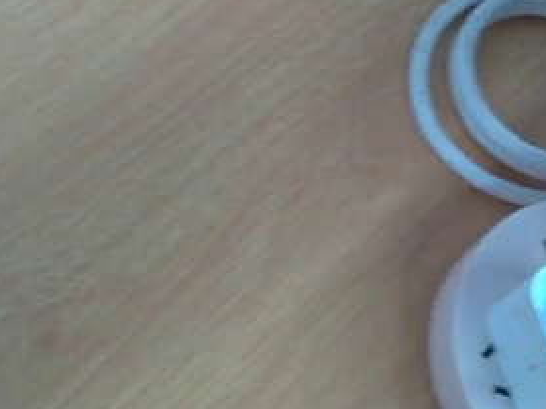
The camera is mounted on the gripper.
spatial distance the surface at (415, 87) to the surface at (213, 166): 8.5 centimeters
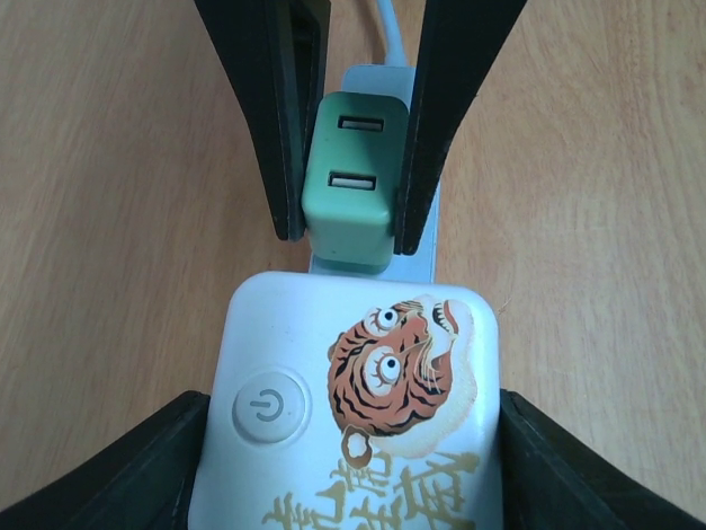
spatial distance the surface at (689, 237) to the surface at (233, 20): 19.4 centimeters
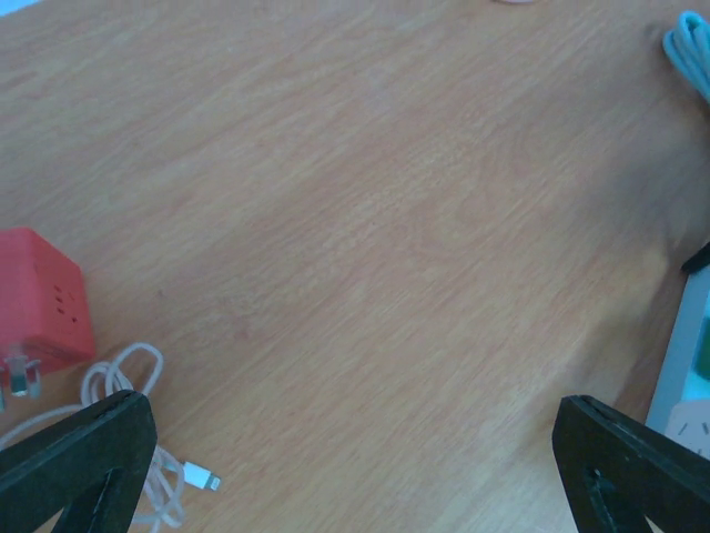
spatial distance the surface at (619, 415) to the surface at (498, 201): 25.3 centimeters
